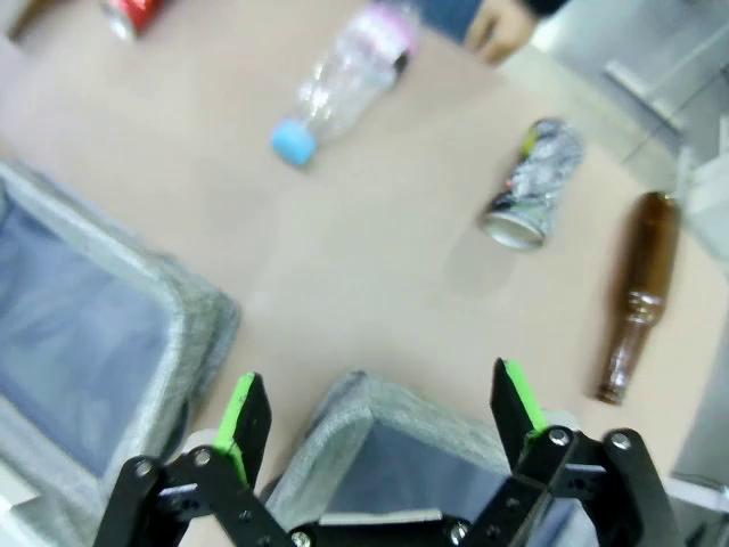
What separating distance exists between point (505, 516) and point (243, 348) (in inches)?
9.23

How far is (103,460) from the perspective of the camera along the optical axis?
0.809 ft

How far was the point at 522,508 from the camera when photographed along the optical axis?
71mm

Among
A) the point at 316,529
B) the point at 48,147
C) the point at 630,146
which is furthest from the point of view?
the point at 630,146

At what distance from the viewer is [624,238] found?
0.323 meters

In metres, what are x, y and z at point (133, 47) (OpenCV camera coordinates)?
(-0.218, -0.216, 0.294)

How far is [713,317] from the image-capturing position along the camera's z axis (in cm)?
31.7

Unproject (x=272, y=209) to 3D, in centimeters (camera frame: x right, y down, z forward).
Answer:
(-7.0, -5.2, 28.8)

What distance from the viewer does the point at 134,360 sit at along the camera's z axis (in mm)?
264

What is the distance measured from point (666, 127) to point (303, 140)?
6.770ft

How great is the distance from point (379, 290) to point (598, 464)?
0.703ft

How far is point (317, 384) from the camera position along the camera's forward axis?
27.7cm

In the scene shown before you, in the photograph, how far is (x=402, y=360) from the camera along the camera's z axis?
0.285 m

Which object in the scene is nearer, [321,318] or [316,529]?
[316,529]

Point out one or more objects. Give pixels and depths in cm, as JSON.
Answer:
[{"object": "dark can", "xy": [534, 182], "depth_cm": 30.8}]

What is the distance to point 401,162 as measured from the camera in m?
0.305

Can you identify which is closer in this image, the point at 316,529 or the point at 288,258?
the point at 316,529

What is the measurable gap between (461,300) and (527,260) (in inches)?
2.52
